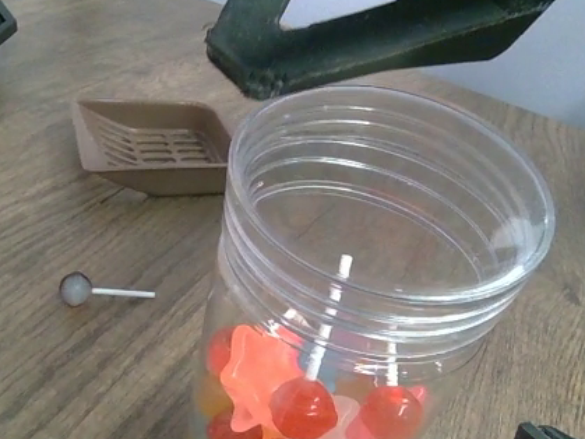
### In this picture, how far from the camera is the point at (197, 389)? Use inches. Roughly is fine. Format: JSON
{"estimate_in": 6}

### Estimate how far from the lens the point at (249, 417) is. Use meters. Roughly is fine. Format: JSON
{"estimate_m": 0.13}

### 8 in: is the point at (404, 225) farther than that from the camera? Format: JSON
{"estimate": false}

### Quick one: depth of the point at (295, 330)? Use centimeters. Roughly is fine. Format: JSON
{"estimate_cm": 11}

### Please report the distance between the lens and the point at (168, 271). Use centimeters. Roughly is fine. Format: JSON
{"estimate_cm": 27}

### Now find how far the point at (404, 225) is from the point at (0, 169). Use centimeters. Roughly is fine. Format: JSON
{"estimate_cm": 26}

